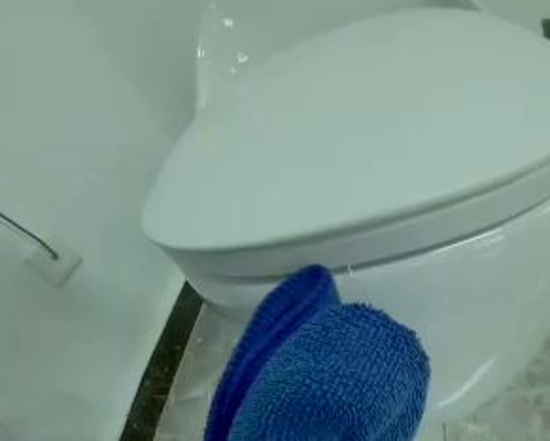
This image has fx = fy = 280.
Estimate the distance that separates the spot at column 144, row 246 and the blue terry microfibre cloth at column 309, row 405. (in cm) 74.7 cm
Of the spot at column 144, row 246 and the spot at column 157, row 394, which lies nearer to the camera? the spot at column 157, row 394
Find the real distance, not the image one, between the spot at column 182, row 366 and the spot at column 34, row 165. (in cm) 60.4 cm
